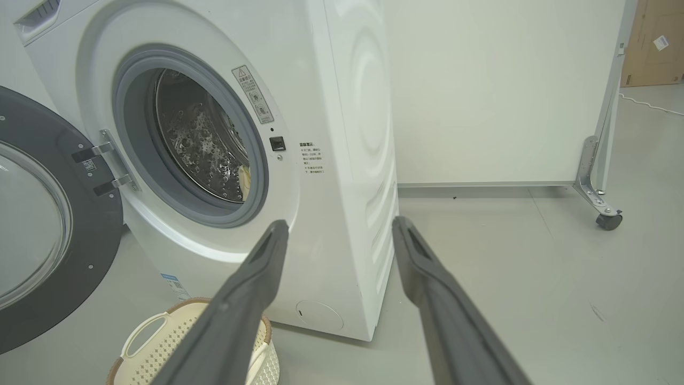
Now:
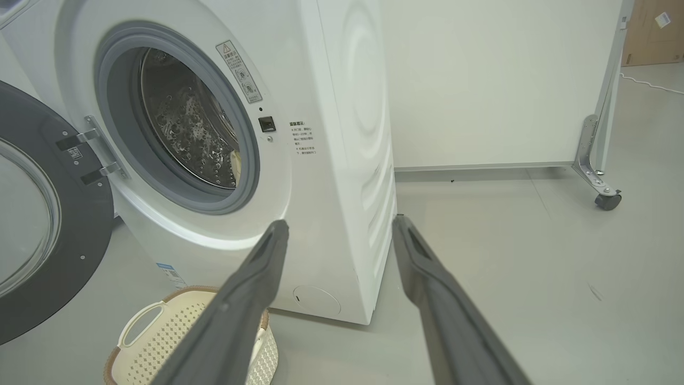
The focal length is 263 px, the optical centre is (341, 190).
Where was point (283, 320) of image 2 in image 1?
[286, 335]
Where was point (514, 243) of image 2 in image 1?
[516, 262]
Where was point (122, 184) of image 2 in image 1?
[132, 195]
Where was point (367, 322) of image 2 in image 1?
[370, 338]
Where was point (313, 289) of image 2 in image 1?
[316, 304]
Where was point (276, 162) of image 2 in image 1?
[284, 180]
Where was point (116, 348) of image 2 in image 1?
[119, 359]
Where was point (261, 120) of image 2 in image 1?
[271, 139]
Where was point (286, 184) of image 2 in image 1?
[294, 200]
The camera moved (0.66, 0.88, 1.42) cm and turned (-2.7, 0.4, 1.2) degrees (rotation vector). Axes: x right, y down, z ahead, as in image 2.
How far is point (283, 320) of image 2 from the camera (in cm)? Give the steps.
Same point in image 1: (286, 335)
Lens distortion: small
Without the rotation = (286, 335) rotated by (2.7, -0.4, -1.2) degrees = (288, 321)
Shift in x = 288 - 283 = 5 px, too small to triangulate
Estimated depth ~ 63.6 cm
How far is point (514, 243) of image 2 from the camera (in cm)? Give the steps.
Same point in image 1: (516, 262)
Lens distortion: small
Without the rotation = (516, 262) rotated by (2.7, -0.4, -1.2) degrees = (513, 245)
Shift in y = 245 - 243 = 2 px, too small to triangulate
Estimated depth ~ 72.0 cm
